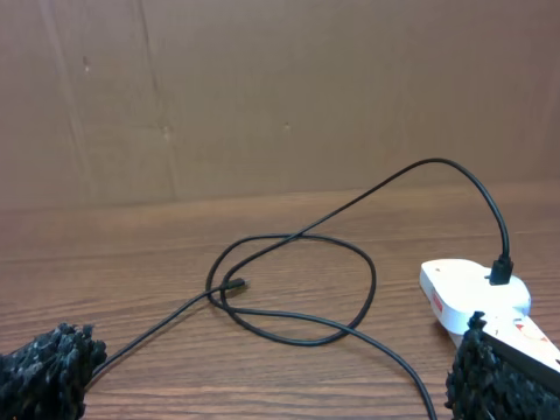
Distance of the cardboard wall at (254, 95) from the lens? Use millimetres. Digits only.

571

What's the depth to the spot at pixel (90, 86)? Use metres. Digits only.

0.566

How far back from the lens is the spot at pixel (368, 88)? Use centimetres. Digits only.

56.7

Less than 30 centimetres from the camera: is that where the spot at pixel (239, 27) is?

no

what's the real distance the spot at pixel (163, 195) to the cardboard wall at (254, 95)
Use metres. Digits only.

0.228

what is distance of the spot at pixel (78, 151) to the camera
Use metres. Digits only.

0.608

